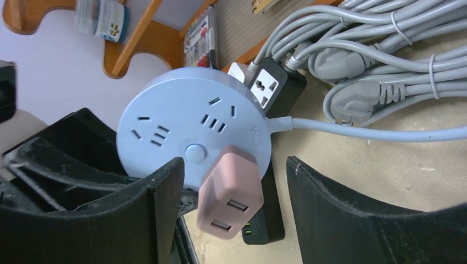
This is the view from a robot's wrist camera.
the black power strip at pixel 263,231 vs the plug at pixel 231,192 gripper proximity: The plug.
